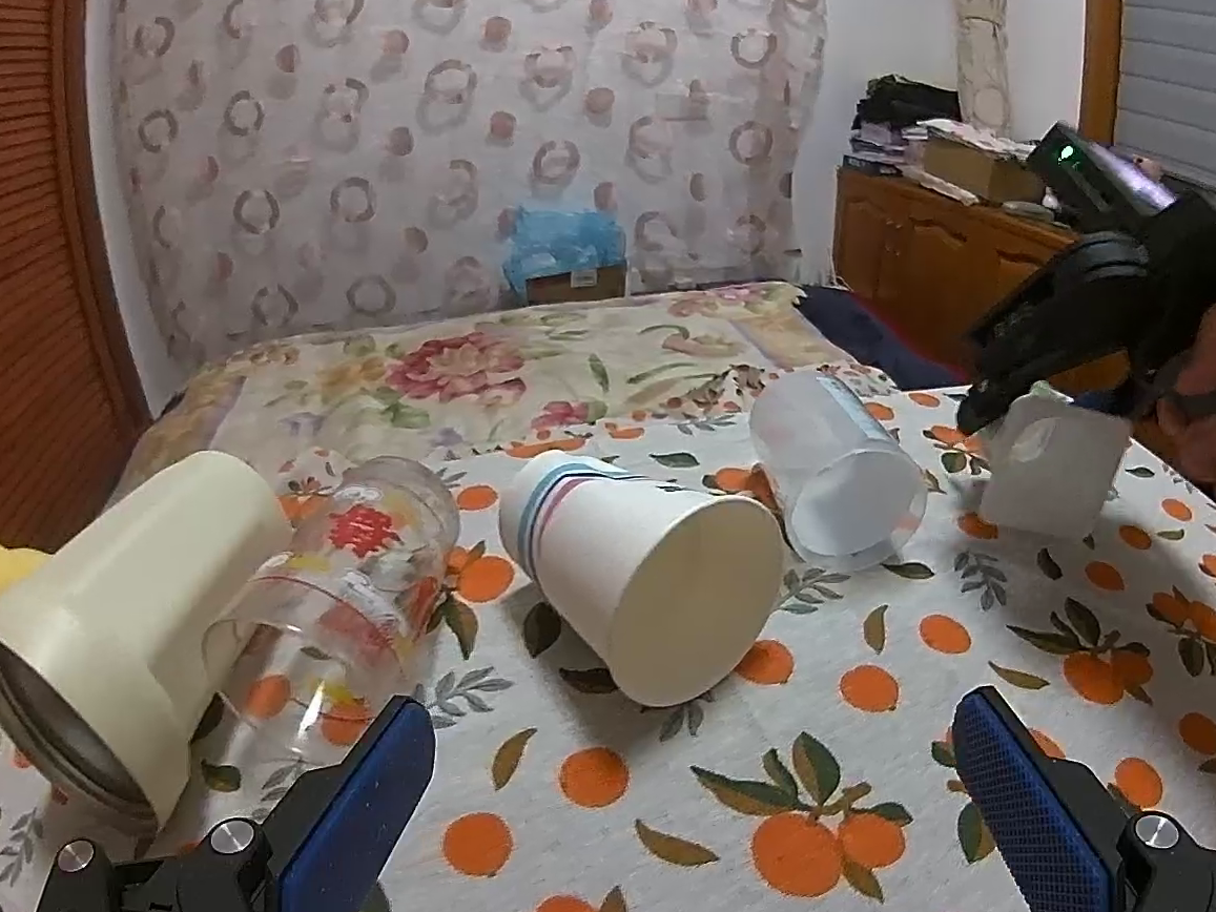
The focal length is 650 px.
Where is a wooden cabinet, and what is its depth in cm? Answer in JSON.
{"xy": [949, 254], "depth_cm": 166.1}
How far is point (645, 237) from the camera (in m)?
1.99
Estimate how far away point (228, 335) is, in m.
1.66
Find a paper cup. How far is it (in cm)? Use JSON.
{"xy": [655, 580], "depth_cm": 17.6}
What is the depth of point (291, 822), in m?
0.07
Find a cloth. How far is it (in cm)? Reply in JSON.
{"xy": [802, 853], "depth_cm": 16.4}
